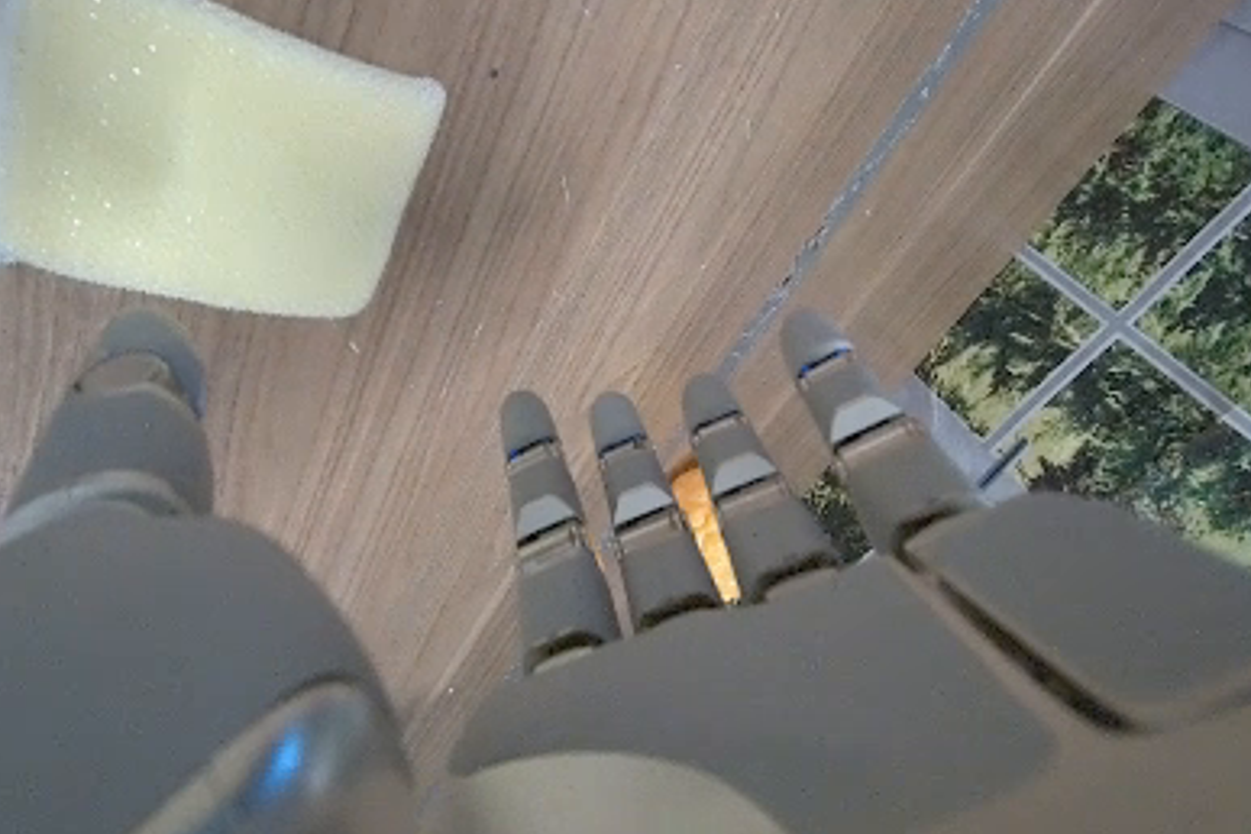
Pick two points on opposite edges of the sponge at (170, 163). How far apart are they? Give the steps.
Physical size ~ 7.7 cm
Edge pixels: (123, 289), (229, 11)
Size in the image = sqrt((229 - 123)**2 + (289 - 11)**2) = 298 px
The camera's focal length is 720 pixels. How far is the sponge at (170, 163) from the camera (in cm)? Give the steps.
Depth = focal length * physical size / size in the image = 720 * 7.7 / 298 = 18.6 cm
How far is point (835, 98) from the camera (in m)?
0.317
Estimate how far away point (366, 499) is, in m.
0.338
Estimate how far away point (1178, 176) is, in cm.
47.6
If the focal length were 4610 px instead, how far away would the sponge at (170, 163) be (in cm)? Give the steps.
Depth = focal length * physical size / size in the image = 4610 * 7.7 / 298 = 119.1 cm
